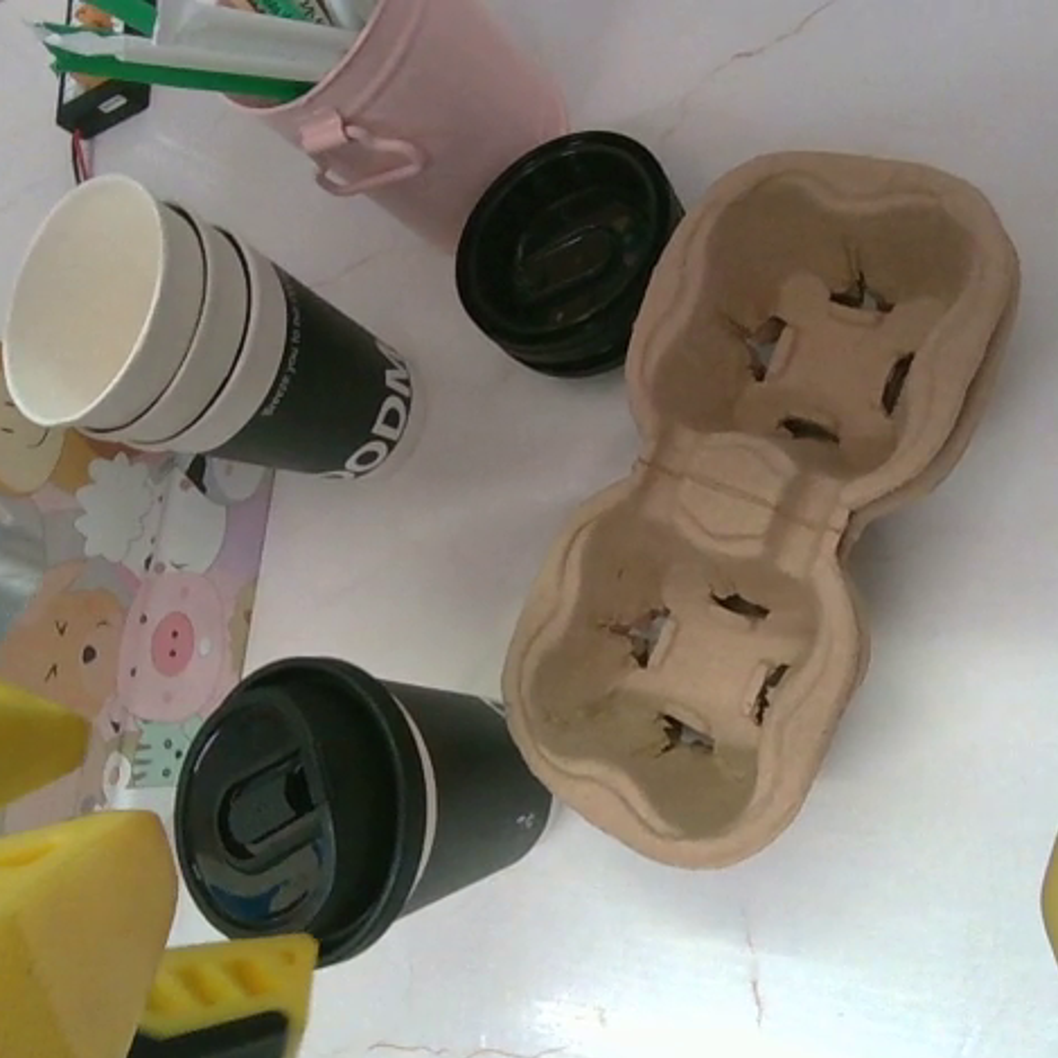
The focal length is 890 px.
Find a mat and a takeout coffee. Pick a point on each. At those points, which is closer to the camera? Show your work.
Mat: at (129, 610), depth ≈ 37.6 cm
Takeout coffee: at (332, 801), depth ≈ 23.1 cm
Comparison: 23.1 < 37.6
Closer: takeout coffee
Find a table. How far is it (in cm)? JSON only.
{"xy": [1054, 677], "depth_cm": 26.7}
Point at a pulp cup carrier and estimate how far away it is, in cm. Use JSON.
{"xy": [761, 497], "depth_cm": 25.6}
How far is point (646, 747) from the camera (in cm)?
28.5
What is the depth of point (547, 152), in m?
0.343
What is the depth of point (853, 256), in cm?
27.6
